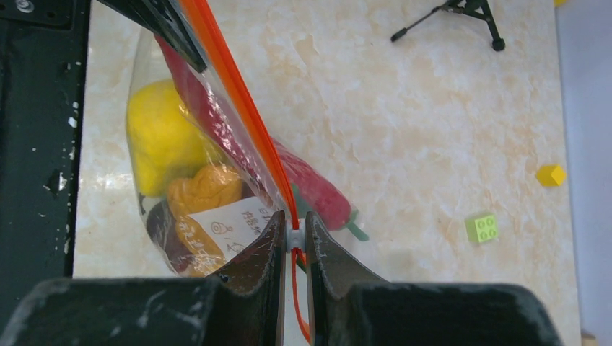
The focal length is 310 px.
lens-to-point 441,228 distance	0.436 m
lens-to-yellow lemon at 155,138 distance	0.181 m
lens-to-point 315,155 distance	0.392 m
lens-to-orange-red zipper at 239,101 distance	0.142 m
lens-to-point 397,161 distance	0.425 m
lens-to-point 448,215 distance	0.442 m
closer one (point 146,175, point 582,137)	point 146,175
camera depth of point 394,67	0.437 m
